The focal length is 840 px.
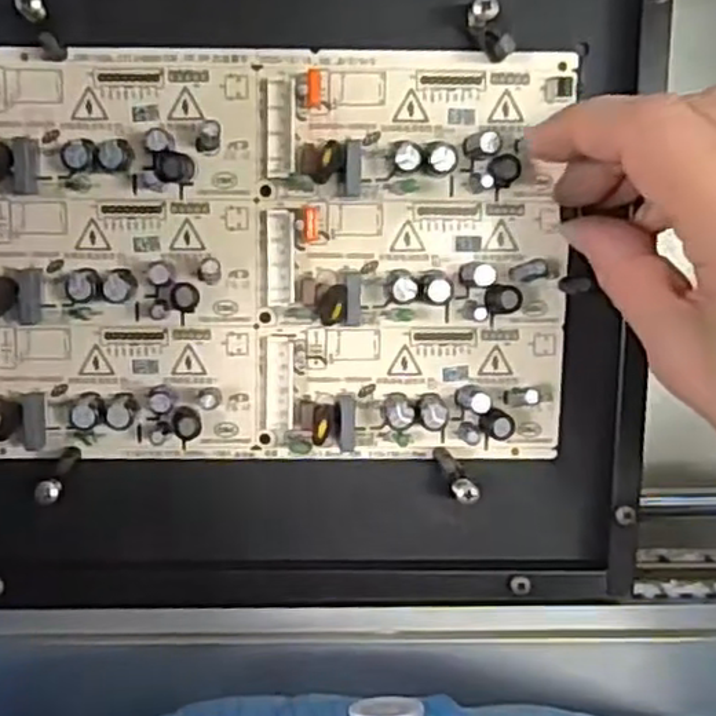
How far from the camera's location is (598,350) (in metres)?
0.297

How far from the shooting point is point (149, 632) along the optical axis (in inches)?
11.97

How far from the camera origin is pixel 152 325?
0.281m

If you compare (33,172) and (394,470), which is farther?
(394,470)

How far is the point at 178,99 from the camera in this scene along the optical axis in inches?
10.76

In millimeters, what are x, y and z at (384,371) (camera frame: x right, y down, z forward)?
(9, 5, 293)

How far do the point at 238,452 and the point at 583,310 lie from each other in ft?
0.420

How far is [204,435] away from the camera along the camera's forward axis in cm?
28.7

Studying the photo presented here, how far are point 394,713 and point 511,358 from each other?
0.415 feet

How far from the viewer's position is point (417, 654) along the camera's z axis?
1.012ft

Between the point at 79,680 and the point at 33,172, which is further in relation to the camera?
the point at 79,680

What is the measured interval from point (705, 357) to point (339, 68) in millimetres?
144

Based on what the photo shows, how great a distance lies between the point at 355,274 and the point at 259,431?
6.4 cm

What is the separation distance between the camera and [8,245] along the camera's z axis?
27.2 centimetres

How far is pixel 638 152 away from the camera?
0.723ft

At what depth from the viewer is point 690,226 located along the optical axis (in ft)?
0.695

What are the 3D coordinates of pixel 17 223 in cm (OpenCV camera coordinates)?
(-11.4, -4.5, 27.2)

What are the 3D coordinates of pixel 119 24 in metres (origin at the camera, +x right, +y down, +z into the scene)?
(-0.079, -0.110, 0.271)

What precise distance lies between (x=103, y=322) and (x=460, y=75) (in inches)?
5.72

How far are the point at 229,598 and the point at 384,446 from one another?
0.083 meters
